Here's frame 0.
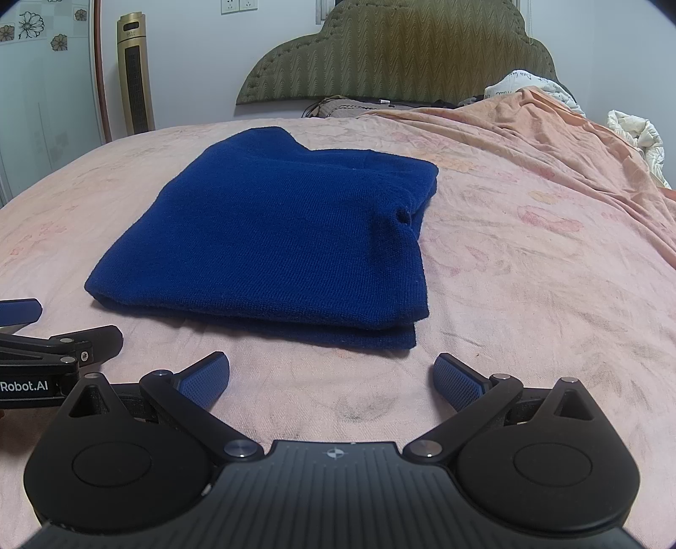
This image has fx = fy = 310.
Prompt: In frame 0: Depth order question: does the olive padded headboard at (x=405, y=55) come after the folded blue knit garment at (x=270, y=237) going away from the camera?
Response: yes

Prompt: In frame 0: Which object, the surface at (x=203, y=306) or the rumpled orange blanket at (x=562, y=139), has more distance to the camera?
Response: the rumpled orange blanket at (x=562, y=139)

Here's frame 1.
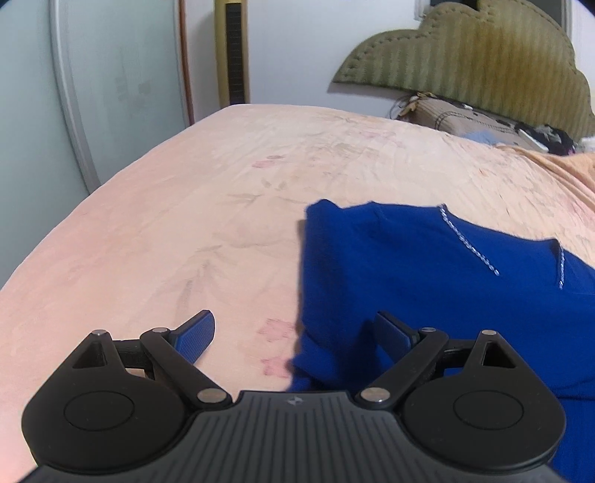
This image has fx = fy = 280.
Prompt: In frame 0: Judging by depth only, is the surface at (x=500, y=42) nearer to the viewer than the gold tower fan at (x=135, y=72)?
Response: no

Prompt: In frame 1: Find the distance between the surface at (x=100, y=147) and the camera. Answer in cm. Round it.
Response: Approximately 69 cm.

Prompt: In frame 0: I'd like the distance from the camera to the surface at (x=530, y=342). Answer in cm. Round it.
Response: Maybe 15 cm.

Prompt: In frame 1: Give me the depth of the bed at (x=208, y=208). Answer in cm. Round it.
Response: I'd say 28 cm.

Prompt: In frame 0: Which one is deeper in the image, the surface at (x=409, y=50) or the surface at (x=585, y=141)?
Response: The surface at (x=409, y=50), I'd say.

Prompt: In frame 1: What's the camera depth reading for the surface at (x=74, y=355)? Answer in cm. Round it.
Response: It's about 7 cm away.

